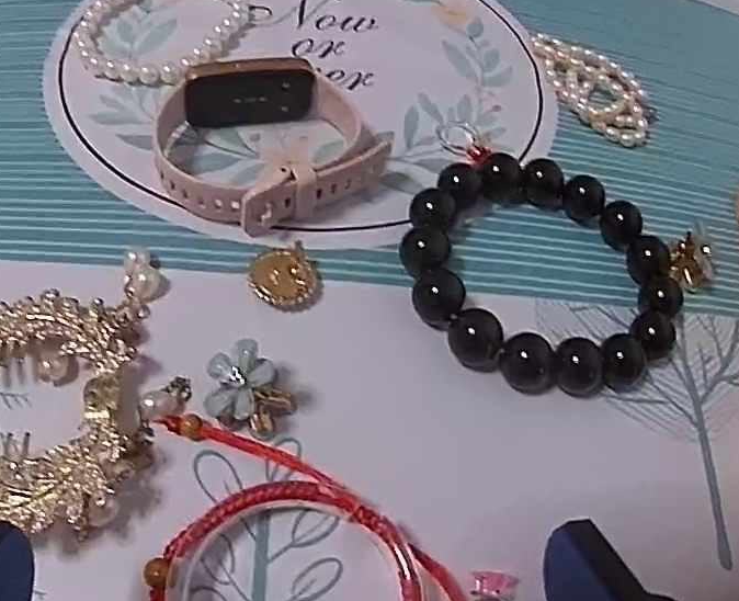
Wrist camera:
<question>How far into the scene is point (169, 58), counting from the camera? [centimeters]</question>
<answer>24.0</answer>
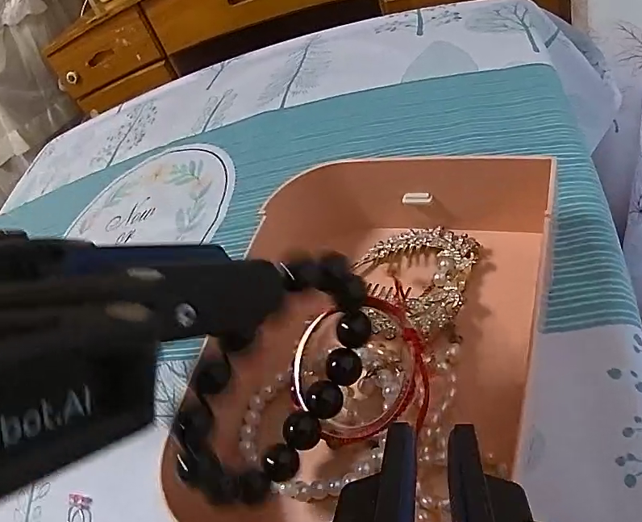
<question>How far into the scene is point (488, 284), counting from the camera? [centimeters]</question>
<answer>21.6</answer>
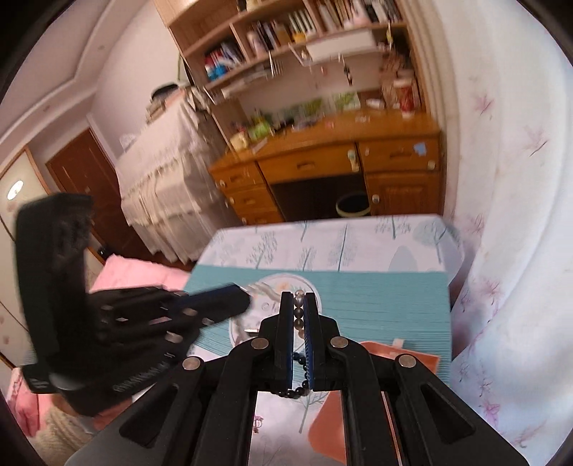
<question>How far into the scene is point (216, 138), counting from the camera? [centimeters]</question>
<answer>124.6</answer>
